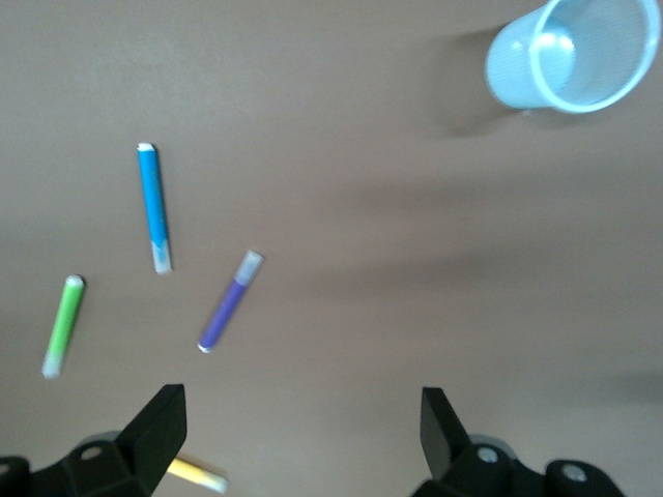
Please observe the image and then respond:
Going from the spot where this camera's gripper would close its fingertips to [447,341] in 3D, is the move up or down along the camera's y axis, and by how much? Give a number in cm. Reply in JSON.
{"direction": "down", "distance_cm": 4.7}

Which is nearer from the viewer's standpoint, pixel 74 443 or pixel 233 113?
pixel 233 113

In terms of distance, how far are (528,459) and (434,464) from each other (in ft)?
1.632

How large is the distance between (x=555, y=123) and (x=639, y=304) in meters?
0.238

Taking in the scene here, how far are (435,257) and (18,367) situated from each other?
0.505 m

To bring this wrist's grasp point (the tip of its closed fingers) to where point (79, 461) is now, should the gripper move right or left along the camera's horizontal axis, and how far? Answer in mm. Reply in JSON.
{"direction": "left", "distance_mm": 54}

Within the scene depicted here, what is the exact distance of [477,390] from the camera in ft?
1.604

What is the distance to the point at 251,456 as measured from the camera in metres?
0.517

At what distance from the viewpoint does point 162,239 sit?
1.373ft

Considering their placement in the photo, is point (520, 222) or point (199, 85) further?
point (520, 222)

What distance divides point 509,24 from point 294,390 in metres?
0.447

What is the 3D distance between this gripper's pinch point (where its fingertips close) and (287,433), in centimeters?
38.7

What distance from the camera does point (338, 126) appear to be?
1.287ft

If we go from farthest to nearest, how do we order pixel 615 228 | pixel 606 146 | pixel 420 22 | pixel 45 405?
pixel 45 405, pixel 615 228, pixel 606 146, pixel 420 22

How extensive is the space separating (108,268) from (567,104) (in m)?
0.462

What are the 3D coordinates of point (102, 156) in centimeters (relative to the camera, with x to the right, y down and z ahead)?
(-23.3, -9.4, 39.9)

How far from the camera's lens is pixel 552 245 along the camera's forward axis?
0.433 m

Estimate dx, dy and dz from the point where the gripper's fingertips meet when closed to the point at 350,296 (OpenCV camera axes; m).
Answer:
(0.029, -0.008, 0.285)

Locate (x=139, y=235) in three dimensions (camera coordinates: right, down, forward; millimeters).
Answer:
(-207, -16, 425)

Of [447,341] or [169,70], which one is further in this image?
[447,341]

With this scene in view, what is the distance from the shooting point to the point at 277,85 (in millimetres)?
380

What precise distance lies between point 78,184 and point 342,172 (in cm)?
27.1

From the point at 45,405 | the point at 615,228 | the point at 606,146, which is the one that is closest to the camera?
the point at 606,146

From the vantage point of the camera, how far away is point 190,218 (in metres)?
0.420

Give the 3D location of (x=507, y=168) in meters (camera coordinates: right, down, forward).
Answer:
(0.176, -0.083, 0.406)

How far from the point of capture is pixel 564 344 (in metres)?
0.470

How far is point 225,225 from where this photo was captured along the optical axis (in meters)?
0.422
